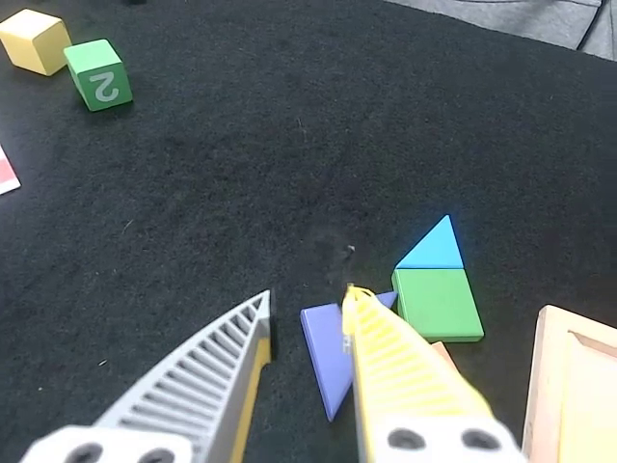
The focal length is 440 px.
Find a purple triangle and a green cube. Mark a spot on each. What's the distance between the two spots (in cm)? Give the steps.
Purple triangle: at (326, 359), depth ≈ 17.9 cm
Green cube: at (99, 74), depth ≈ 25.7 cm
Gap in the image plane ≈ 19.1 cm
Depth gap = 25.7 − 17.9 = 7.8 cm
Total distance = √(gap in the image plane² + depth gap²) = √(19.1² + 7.8²) = 20.6 cm
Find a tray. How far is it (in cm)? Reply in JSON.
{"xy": [559, 386], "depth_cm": 18.1}
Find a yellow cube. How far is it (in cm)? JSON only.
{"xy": [34, 40], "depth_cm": 26.5}
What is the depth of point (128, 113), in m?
0.27
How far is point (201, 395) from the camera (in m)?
0.09
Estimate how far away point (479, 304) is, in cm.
20.8
